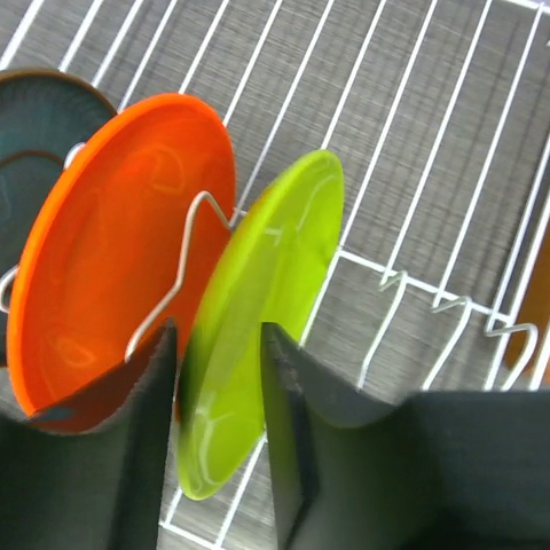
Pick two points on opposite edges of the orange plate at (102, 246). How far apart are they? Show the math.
True span ≈ 12.5 cm
Edge pixels: (11, 380), (210, 107)
Apparent span = √((210 − 11)² + (380 − 107)²) = 338 px
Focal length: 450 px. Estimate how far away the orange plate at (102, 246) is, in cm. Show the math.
Distance = focal length × true span / apparent span = 450 × 12.5 / 338 = 16.6 cm
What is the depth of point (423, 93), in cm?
28.5
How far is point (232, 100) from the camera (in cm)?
28.7
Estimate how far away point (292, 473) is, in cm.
7.4
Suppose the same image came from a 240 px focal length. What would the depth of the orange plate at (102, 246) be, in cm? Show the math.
Distance = focal length × true span / apparent span = 240 × 12.5 / 338 = 8.9 cm
